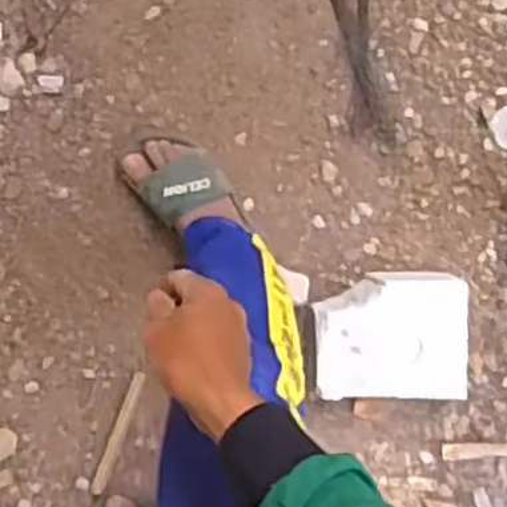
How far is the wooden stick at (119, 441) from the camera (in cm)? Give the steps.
Edge pixels: (142, 371), (95, 497)
True size ≈ 18.5 cm
Size in the image = √((142 − 95)² + (497 − 371)²) = 134 px
Focal length ≈ 890 px
Depth = focal length × true size ÷ size in the image = 890 × 18.5 ÷ 134 = 122.9 cm
